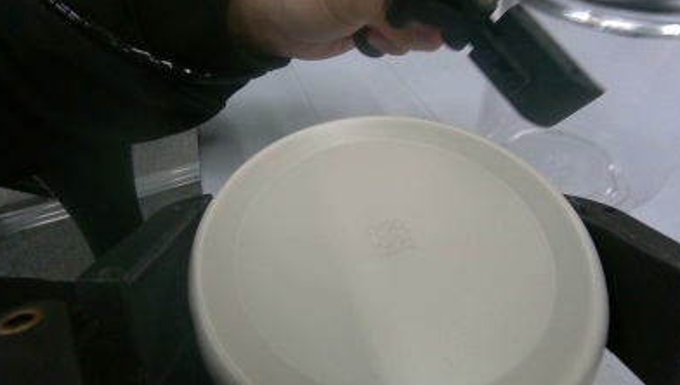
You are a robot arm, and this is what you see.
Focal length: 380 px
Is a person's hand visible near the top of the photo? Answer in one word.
Yes
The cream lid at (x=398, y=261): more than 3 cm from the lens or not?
Yes.
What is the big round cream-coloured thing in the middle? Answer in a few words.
A plate or lid
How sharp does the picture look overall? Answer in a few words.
Rather soft and slightly blurry
